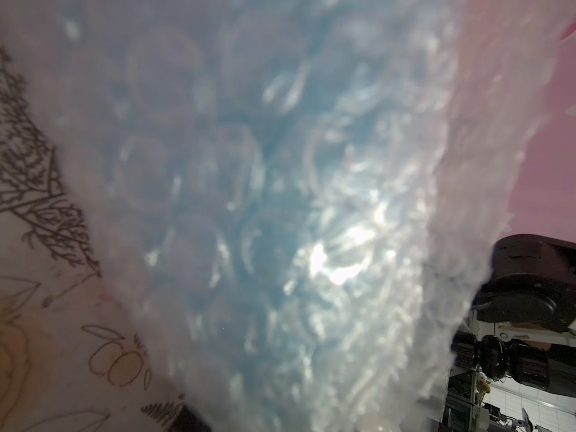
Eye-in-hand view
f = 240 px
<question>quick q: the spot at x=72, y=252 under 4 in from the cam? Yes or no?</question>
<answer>Yes.</answer>
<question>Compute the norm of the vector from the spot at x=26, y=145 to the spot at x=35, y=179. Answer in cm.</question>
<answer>approx 0.8 cm</answer>
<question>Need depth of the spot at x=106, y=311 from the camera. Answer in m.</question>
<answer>Around 0.070 m.</answer>
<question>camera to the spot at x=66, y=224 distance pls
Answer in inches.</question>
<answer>2.5 in.</answer>
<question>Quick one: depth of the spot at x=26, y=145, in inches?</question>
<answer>Around 2.2 in.</answer>
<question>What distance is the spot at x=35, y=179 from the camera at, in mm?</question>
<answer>The spot at x=35, y=179 sits about 58 mm away.</answer>
